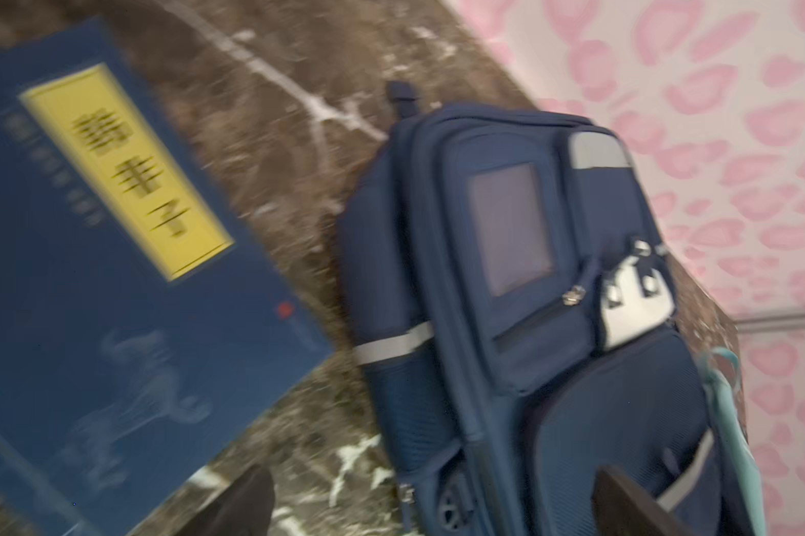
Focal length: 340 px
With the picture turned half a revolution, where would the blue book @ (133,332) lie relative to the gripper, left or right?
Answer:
Right
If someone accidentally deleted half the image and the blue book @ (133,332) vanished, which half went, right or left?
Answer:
Left
